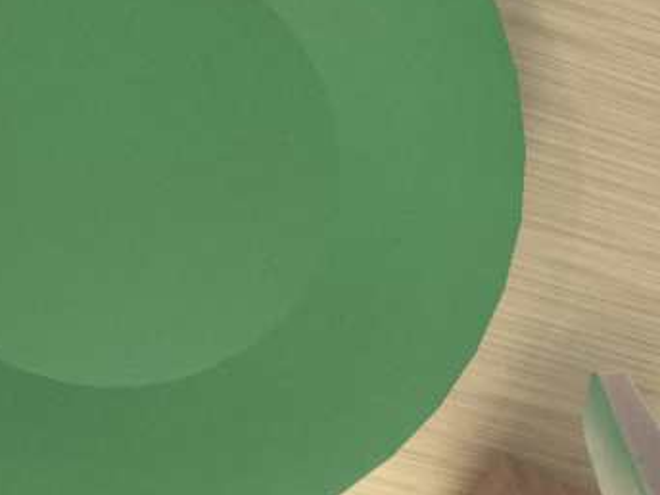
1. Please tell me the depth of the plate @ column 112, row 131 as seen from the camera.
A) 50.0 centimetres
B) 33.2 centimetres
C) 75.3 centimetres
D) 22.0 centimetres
D
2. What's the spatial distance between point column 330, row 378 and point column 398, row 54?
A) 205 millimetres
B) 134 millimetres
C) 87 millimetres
C
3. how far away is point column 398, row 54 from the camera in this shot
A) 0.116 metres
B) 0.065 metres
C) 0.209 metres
C
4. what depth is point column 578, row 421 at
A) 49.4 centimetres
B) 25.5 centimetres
B
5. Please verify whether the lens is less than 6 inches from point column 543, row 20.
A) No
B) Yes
A
